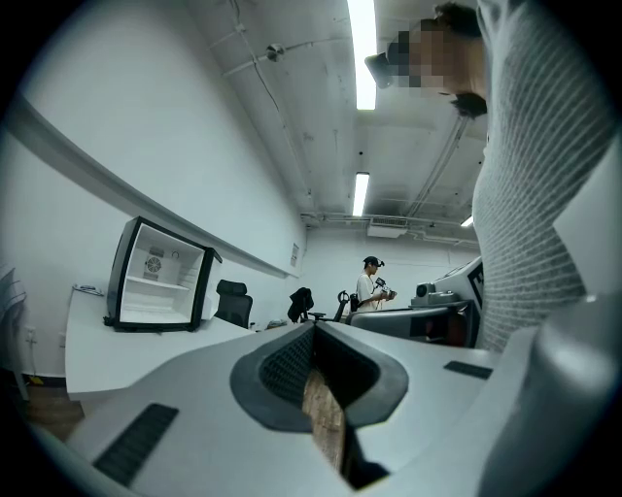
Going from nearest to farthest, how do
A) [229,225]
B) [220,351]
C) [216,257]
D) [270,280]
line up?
[220,351], [216,257], [229,225], [270,280]

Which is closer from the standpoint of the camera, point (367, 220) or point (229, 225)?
point (229, 225)

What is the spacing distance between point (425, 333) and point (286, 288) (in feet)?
11.678

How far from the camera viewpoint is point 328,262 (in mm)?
4038

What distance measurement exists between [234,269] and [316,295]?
239.7cm

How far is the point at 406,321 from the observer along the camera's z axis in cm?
12.3

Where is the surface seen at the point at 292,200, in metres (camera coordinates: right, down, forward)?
(-0.451, -1.135, 3.300)

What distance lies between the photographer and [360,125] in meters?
1.817

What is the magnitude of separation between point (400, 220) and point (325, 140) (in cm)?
259.7

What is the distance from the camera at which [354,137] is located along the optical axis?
1992 mm

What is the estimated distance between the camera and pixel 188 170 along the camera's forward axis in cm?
102.6

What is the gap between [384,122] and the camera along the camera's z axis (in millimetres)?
1683

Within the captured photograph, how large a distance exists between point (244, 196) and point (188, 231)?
871 mm

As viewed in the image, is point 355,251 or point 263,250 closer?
point 263,250

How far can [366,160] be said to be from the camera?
239.8 cm

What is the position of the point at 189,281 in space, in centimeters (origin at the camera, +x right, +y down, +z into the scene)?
(-71.9, 18.8, 70.9)

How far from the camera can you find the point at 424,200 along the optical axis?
2.890m
